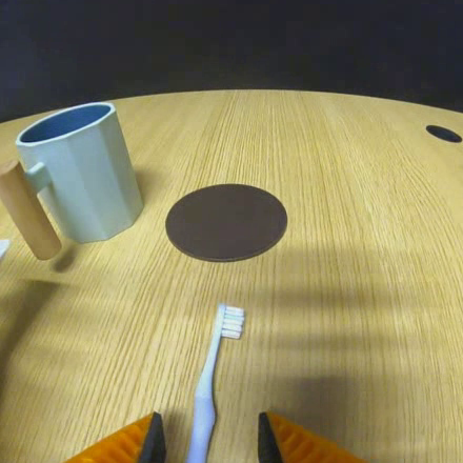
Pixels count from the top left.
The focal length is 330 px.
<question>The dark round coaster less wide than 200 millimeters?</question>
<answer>Yes</answer>
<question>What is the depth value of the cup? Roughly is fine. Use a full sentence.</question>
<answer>The camera sees the cup at a depth of 203 millimeters.</answer>
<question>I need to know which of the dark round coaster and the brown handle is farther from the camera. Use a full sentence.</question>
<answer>In this photo, of the dark round coaster and the brown handle, the more distant one is the dark round coaster.</answer>
